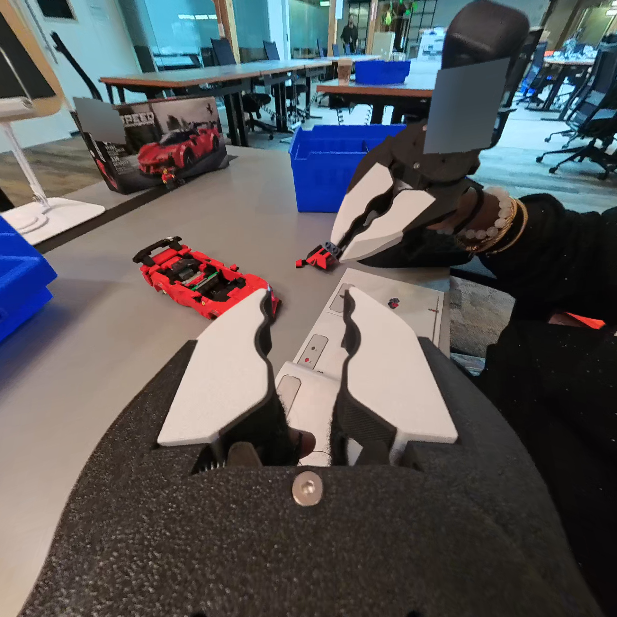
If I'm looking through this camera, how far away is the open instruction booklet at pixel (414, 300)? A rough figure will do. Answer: Approximately 0.31 metres
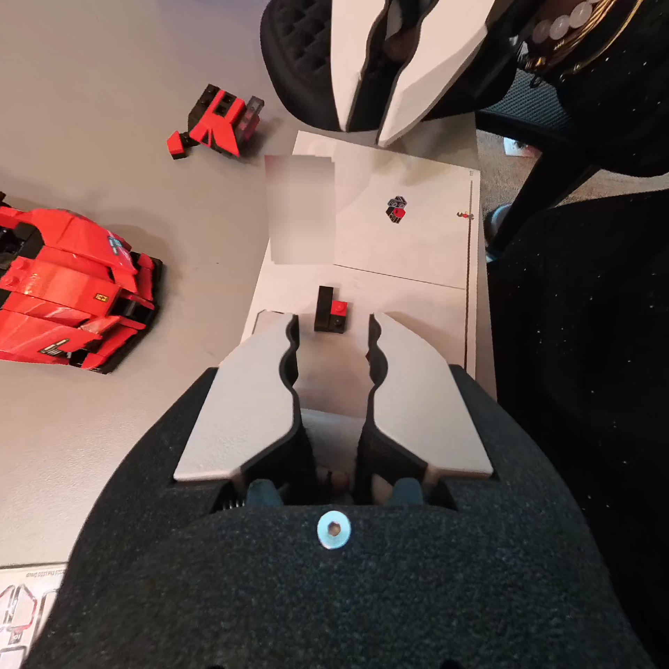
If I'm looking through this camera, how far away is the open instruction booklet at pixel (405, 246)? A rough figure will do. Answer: Approximately 0.17 metres
